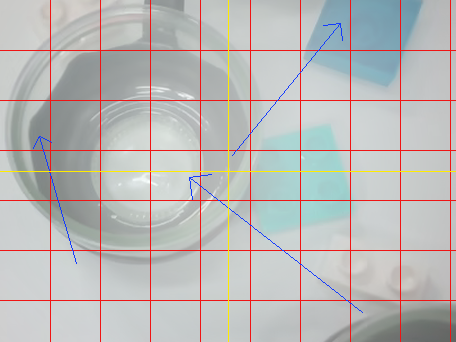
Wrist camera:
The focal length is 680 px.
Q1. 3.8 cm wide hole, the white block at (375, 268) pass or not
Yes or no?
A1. Yes

